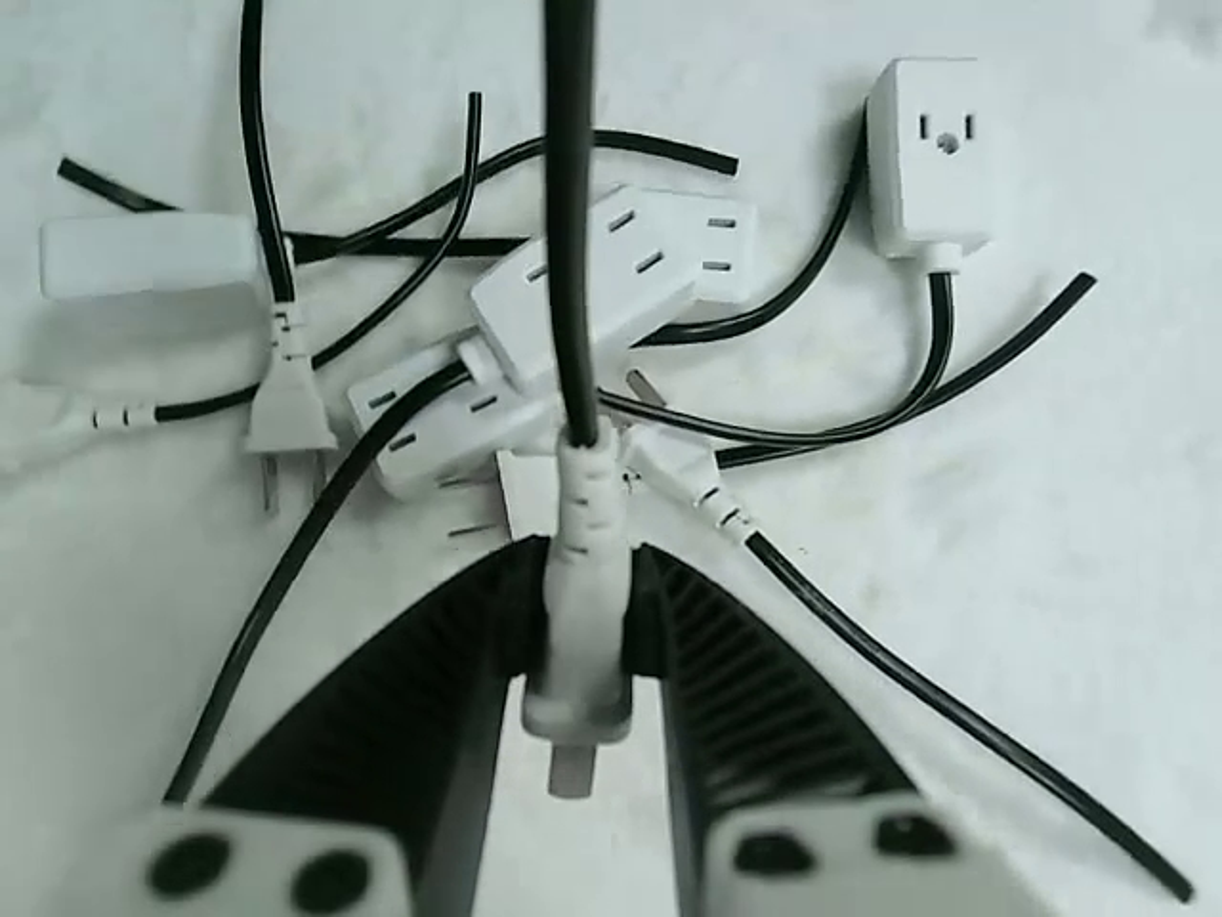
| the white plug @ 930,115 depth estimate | 22.3 centimetres. |
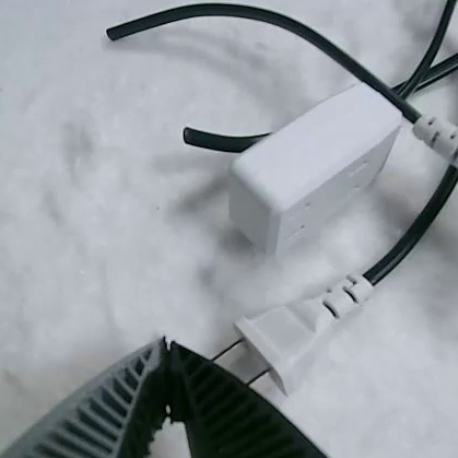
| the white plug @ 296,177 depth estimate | 10.9 centimetres. |
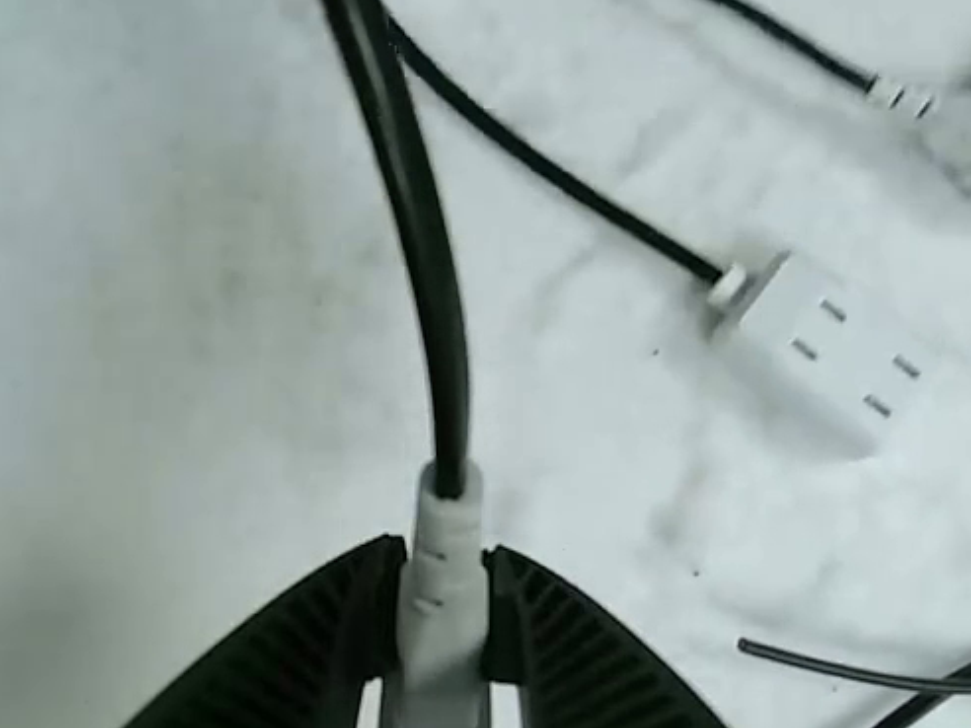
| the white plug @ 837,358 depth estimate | 21.2 centimetres. |
